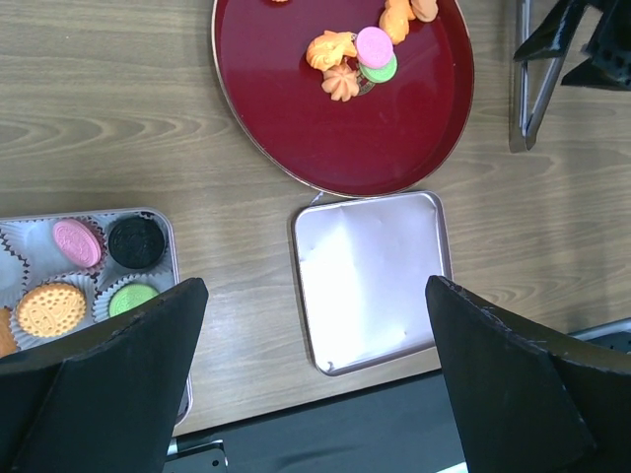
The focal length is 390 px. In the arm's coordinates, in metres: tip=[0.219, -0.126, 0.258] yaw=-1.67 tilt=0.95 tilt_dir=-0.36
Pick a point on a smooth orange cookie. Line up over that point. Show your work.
Smooth orange cookie: at (51, 309)
Going straight down, the gripper lands at: (234, 263)
Offset right in the picture ~ -0.150 m
Offset up in the picture ~ -0.034 m
Picture right, in the arm's axes = (cos(yaw), sin(yaw)) = (cos(-1.67), sin(-1.67)) = (-0.099, -0.995)
Picture up, in the arm's axes = (-sin(yaw), cos(yaw)) = (0.995, -0.099)
Move = offset right * picture right + offset up * picture up = -0.150 * (-0.099, -0.995) + (-0.034) * (0.995, -0.099) = (-0.019, 0.153) m
Goal = tip + move = (0.219, -0.126) + (-0.019, 0.153) = (0.200, 0.027) m
Length of the move = sqrt((-0.019)**2 + 0.153**2) = 0.154 m
Lined up before the move (within 0.02 m)? 0.154 >= 0.02, so no
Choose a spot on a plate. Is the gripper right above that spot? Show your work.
Plate: at (376, 143)
Going straight down, the gripper lands at: (234, 263)
Offset right in the picture ~ 0.158 m
Offset up in the picture ~ 0.131 m
Picture right, in the arm's axes = (cos(yaw), sin(yaw)) = (cos(-1.67), sin(-1.67)) = (-0.099, -0.995)
Picture up, in the arm's axes = (-sin(yaw), cos(yaw)) = (0.995, -0.099)
Move = offset right * picture right + offset up * picture up = 0.158 * (-0.099, -0.995) + 0.131 * (0.995, -0.099) = (0.115, -0.170) m
Goal = tip + move = (0.219, -0.126) + (0.115, -0.170) = (0.334, -0.296) m
Length of the move = sqrt(0.115**2 + (-0.170)**2) = 0.205 m
Lined up (within 0.02 m)? 0.205 >= 0.02, so no
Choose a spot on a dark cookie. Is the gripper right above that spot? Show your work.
Dark cookie: at (136, 245)
Going straight down, the gripper lands at: (234, 263)
Offset right in the picture ~ -0.088 m
Offset up in the picture ~ 0.017 m
Picture right, in the arm's axes = (cos(yaw), sin(yaw)) = (cos(-1.67), sin(-1.67)) = (-0.099, -0.995)
Picture up, in the arm's axes = (-sin(yaw), cos(yaw)) = (0.995, -0.099)
Move = offset right * picture right + offset up * picture up = -0.088 * (-0.099, -0.995) + 0.017 * (0.995, -0.099) = (0.026, 0.086) m
Goal = tip + move = (0.219, -0.126) + (0.026, 0.086) = (0.245, -0.040) m
Length of the move = sqrt(0.026**2 + 0.086**2) = 0.090 m
Lined up (within 0.02 m)? 0.090 >= 0.02, so no
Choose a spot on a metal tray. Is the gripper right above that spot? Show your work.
Metal tray: at (369, 253)
Going straight down, the gripper lands at: (234, 263)
Offset right in the picture ~ 0.149 m
Offset up in the picture ~ 0.007 m
Picture right, in the arm's axes = (cos(yaw), sin(yaw)) = (cos(-1.67), sin(-1.67)) = (-0.099, -0.995)
Picture up, in the arm's axes = (-sin(yaw), cos(yaw)) = (0.995, -0.099)
Move = offset right * picture right + offset up * picture up = 0.149 * (-0.099, -0.995) + 0.007 * (0.995, -0.099) = (-0.008, -0.149) m
Goal = tip + move = (0.219, -0.126) + (-0.008, -0.149) = (0.211, -0.275) m
Length of the move = sqrt((-0.008)**2 + (-0.149)**2) = 0.149 m
Lined up (within 0.02 m)? 0.149 >= 0.02, so no
